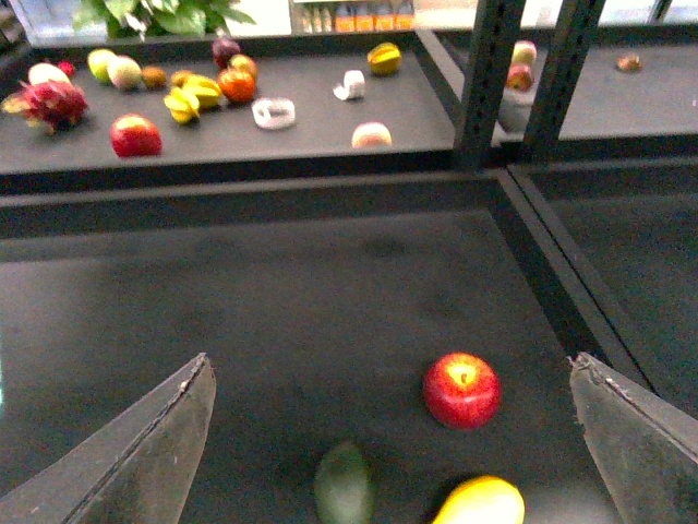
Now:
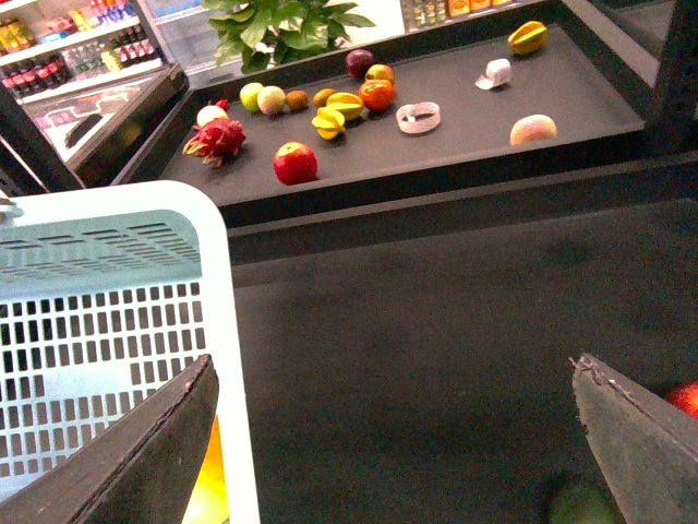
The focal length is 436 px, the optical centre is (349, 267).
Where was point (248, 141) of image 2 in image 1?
[91, 111]
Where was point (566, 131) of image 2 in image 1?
[398, 142]
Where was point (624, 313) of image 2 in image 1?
[419, 299]
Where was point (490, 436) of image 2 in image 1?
[283, 405]
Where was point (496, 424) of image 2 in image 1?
[291, 394]
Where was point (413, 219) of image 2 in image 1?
[246, 203]
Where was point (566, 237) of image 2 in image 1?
[384, 232]
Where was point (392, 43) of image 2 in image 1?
[261, 40]
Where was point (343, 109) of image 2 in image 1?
[199, 94]
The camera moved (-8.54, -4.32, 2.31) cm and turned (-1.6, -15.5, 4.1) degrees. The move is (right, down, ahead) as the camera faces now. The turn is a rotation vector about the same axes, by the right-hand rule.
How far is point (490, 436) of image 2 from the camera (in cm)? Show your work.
Match in image 1: (283, 405)
Lens distortion: small
Corrected for the turn = (283, 405) rotated by (1.6, 15.5, -4.1) degrees = (411, 392)
Parallax in x = 411 - 490 = -79 px
Pixels from centre = 411 - 349 = 62 px
Depth = (focal length · move right - pixels from centre · move ahead) / parallax = (436 · (-8.54) - 62 · 2.31) / (-79) = (-3723.44 - 143.22) / (-79) = -3866.66 / (-79) = 48.9 cm
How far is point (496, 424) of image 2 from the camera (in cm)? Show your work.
Match in image 1: (291, 394)
Lens distortion: small
Corrected for the turn = (291, 394) rotated by (1.6, 15.5, -4.1) degrees = (418, 381)
Parallax in x = 418 - 496 = -78 px
Pixels from centre = 418 - 349 = 69 px
Depth = (focal length · move right - pixels from centre · move ahead) / parallax = (436 · (-8.54) - 69 · 2.31) / (-78) = (-3723.44 - 159.39) / (-78) = -3882.83 / (-78) = 49.8 cm
